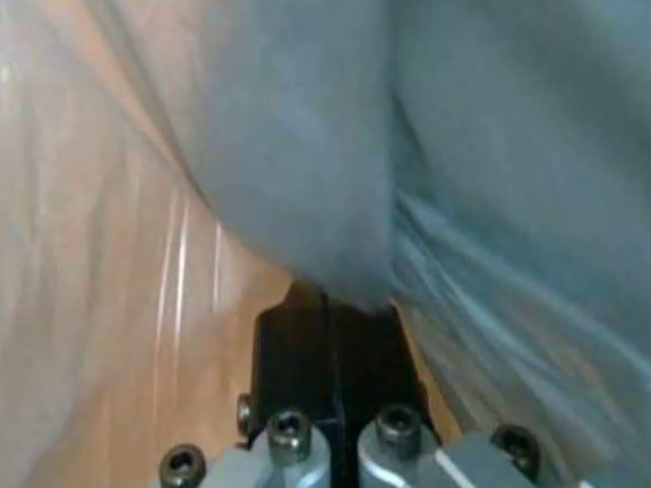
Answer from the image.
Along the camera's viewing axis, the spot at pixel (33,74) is 15 cm out.
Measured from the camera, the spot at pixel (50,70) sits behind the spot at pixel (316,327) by 3 cm.
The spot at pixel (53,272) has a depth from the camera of 15 cm.
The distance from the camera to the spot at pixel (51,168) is 15 cm.
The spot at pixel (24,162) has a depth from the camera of 15 cm.
